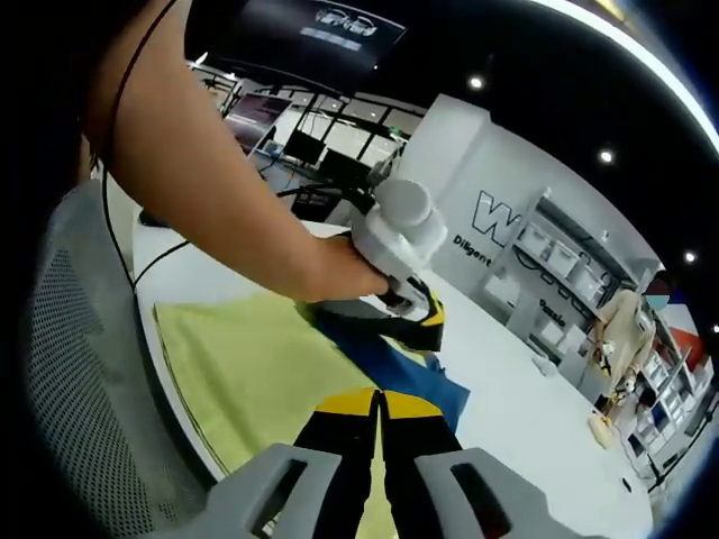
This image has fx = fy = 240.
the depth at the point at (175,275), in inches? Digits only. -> 10.7
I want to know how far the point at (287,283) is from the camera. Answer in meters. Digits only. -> 0.174
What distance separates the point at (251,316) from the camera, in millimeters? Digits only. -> 306
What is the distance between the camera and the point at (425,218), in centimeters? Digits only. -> 17.0
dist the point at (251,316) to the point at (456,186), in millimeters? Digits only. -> 2817
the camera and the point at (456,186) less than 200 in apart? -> Yep.
